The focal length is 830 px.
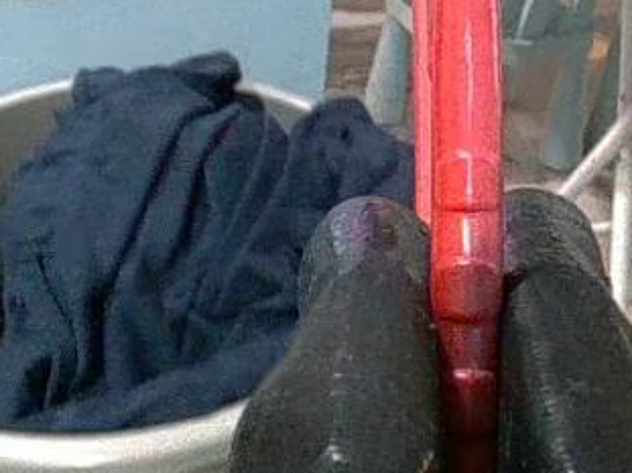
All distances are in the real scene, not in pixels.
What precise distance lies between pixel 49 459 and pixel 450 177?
0.877ft

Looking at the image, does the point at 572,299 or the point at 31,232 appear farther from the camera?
the point at 31,232

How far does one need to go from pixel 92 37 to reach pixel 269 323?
308 millimetres

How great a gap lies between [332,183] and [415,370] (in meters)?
0.378

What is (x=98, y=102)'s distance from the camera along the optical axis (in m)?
0.438

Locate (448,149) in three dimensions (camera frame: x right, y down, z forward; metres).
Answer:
(0.013, -0.009, 0.079)

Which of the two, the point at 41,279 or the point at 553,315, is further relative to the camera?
the point at 41,279

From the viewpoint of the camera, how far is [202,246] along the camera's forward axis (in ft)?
1.258

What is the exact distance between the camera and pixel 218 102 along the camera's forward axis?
468 mm

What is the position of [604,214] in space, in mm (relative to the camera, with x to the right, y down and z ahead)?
(484, -37, 1344)

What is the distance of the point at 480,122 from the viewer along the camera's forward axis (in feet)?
0.259

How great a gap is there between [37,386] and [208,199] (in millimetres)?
110

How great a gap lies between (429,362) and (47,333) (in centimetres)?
32.9

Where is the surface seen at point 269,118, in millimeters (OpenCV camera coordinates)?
(-25, -64, 447)

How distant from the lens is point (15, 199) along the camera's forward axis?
41.2cm

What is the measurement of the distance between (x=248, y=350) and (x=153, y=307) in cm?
4.7

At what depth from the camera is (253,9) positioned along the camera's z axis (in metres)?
0.621

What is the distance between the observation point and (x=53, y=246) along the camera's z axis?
385mm

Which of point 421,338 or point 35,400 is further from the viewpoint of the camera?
point 35,400

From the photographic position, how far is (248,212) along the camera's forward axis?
15.59 inches

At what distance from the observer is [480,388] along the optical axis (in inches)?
2.86
